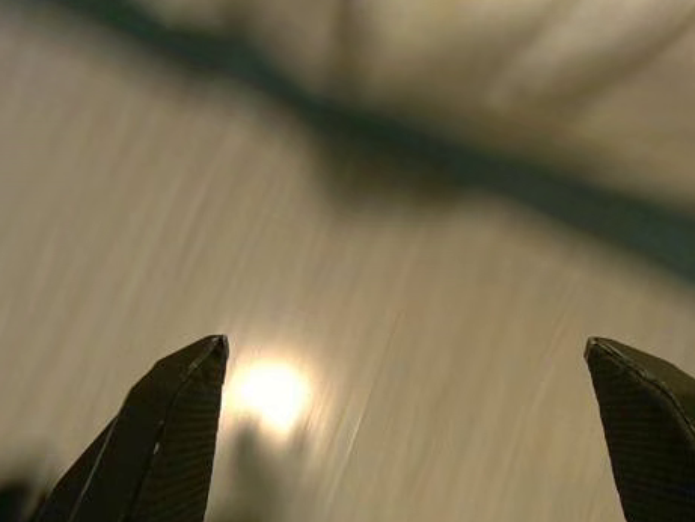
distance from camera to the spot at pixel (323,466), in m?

Close to 0.62m.

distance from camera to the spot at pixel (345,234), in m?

Close to 0.72m.

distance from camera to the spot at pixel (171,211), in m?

Close to 0.68m.

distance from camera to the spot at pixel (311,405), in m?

Close to 0.65m.

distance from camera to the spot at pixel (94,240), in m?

Close to 0.66m.

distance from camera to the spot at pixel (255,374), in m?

Close to 0.64m.

